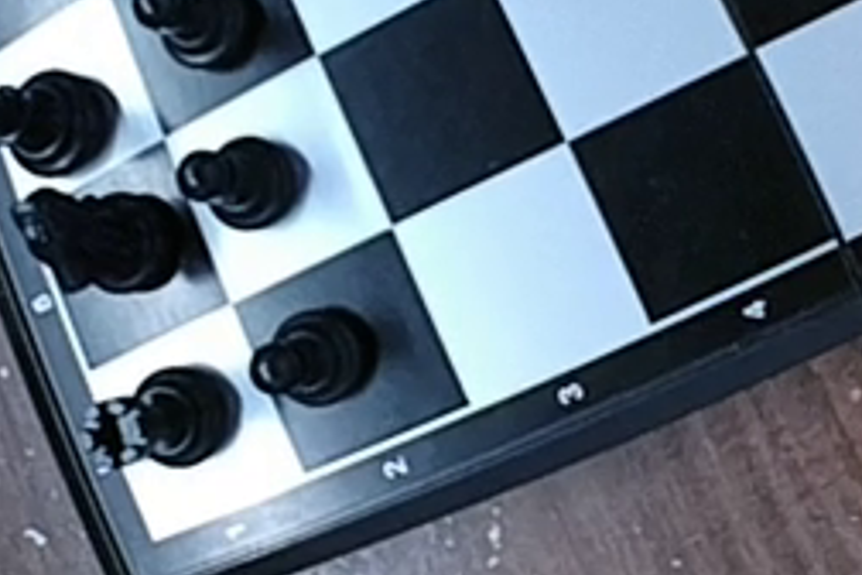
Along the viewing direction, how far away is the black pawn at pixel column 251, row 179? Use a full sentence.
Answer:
In camera coordinates, the black pawn at pixel column 251, row 179 has a depth of 18.8 centimetres.
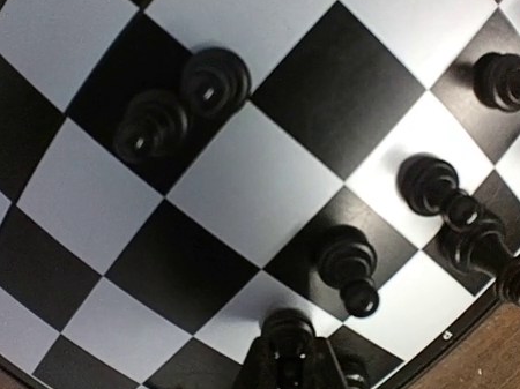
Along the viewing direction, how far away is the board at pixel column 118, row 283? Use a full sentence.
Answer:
In camera coordinates, the board at pixel column 118, row 283 has a depth of 9.7 centimetres.
